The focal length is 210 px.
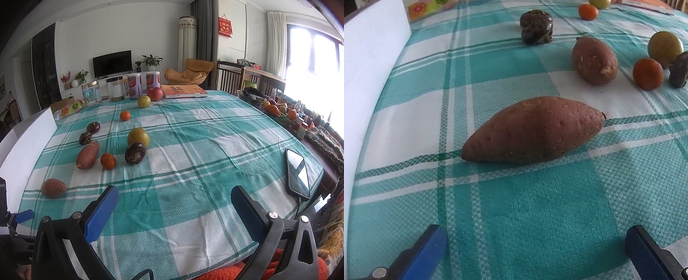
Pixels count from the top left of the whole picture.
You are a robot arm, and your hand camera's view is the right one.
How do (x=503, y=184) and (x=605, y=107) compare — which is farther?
(x=605, y=107)

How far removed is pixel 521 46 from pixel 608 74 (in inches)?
4.95

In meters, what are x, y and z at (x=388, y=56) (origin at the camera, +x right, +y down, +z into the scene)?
(-0.175, -0.118, 0.238)

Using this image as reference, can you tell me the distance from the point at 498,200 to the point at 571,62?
0.164 meters

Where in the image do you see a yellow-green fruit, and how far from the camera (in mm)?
[665, 46], 189 mm

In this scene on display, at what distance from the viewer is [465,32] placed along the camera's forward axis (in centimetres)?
30.0

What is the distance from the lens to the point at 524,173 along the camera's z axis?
13.0 cm

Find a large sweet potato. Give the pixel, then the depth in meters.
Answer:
[534,134], 0.116 meters

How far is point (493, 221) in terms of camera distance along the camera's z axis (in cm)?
11.1

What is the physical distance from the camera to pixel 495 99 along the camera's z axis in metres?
0.179

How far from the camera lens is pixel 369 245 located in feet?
0.338

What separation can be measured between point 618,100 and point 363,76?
0.248m

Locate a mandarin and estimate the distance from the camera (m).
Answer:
(648, 73), 0.165 m

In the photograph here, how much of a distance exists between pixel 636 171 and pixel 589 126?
0.045 metres

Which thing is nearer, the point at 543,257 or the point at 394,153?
the point at 543,257

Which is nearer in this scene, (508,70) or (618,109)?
(618,109)

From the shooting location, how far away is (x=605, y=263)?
8.9cm

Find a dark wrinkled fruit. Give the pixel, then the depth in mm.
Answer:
(681, 69), 166 mm

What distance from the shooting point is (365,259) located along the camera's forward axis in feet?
0.318

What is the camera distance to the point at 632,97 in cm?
17.0

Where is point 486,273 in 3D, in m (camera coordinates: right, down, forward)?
(-0.017, 0.067, 0.093)
